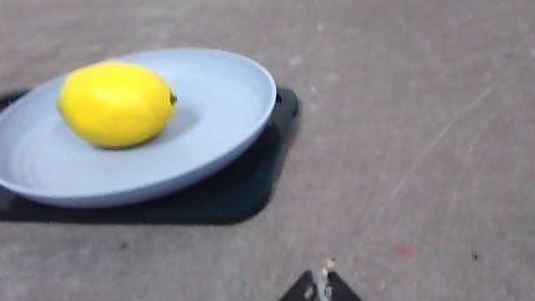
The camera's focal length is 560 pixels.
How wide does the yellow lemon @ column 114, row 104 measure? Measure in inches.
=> 2.9 inches
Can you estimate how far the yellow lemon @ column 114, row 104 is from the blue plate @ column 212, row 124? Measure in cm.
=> 7.1 centimetres
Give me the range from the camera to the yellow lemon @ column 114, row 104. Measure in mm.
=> 362 millimetres
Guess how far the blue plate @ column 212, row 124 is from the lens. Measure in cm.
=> 40.6 centimetres
